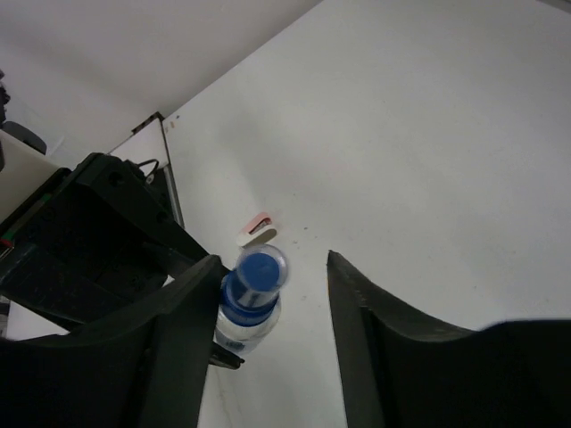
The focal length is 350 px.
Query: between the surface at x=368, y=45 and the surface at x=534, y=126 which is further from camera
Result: surface at x=368, y=45
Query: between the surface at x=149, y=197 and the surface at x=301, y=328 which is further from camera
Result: surface at x=301, y=328
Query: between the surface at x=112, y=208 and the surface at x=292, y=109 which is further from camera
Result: surface at x=292, y=109
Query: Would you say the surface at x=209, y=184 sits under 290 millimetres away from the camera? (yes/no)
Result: no
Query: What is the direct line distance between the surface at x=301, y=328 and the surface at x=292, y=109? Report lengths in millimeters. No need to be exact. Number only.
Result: 419
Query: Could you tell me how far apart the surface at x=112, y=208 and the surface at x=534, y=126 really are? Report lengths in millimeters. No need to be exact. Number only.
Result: 502
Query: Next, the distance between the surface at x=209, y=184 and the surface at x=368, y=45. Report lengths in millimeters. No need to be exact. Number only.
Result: 408
